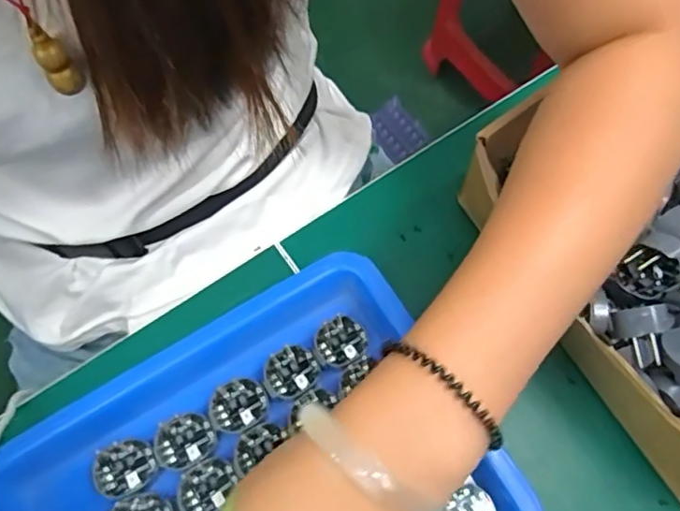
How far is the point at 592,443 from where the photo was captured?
30.2 cm

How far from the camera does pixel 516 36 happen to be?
1.03m

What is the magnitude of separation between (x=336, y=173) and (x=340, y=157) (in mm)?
12

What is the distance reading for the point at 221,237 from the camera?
1.225 feet

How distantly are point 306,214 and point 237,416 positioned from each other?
0.501 feet

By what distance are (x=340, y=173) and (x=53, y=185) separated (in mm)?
180

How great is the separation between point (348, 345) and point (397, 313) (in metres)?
0.03

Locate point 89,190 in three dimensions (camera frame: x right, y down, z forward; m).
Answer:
(-0.127, -0.033, 0.317)

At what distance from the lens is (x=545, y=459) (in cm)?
30.4

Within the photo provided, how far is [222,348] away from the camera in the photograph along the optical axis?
314 mm

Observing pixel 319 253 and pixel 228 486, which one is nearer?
pixel 228 486

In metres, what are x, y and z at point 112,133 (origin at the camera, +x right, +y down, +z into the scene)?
(-0.079, -0.043, 0.217)

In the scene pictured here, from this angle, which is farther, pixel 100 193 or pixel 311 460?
pixel 100 193

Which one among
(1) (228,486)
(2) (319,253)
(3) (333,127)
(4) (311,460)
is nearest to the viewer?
(4) (311,460)

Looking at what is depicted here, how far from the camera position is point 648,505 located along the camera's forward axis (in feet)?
0.95

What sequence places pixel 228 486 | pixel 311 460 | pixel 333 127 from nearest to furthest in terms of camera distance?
pixel 311 460 < pixel 228 486 < pixel 333 127

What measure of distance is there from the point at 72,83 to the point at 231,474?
18.9 centimetres

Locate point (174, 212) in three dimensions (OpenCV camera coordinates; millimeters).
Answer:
(-91, -24, 342)

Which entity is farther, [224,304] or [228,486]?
[224,304]

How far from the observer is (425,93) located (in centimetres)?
127.8

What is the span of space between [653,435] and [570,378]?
57 millimetres

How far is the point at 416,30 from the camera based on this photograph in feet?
4.16

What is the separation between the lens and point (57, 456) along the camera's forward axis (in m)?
0.30
